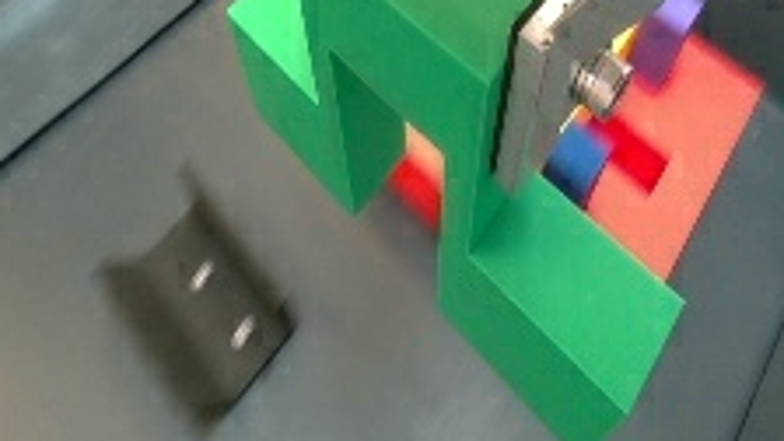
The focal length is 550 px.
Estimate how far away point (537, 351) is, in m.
0.15
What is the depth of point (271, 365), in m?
0.41
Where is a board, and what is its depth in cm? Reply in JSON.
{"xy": [708, 138], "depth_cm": 42.2}
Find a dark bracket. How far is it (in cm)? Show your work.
Location: (201, 299)
Endpoints: (154, 244), (254, 383)
Size in pixels = sqrt((254 - 154)**2 + (383 - 244)**2) = 171 px
True size ~ 12.1 cm
Distance from the camera = focal length * true size / size in pixels = 550 * 12.1 / 171 = 38.9 cm
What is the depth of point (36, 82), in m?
0.48
